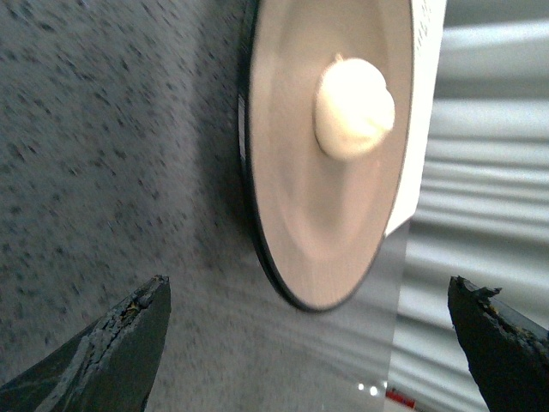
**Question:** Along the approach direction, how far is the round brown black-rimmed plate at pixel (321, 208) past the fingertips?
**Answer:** 12.8 centimeters

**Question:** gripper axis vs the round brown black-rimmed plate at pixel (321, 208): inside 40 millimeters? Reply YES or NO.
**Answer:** NO

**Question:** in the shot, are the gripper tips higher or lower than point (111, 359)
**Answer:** higher

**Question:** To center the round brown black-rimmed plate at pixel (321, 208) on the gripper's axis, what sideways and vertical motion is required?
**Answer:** 2.3 centimeters to the right, 4.6 centimeters down

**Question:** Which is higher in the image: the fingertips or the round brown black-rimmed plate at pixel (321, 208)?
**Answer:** the round brown black-rimmed plate at pixel (321, 208)

